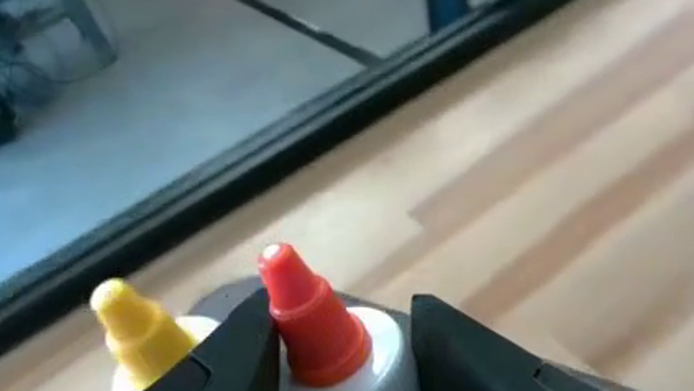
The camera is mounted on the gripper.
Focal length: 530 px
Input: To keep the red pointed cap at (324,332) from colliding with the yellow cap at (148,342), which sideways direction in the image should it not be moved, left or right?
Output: left
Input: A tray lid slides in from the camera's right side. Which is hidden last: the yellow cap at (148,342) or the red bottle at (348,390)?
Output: the yellow cap
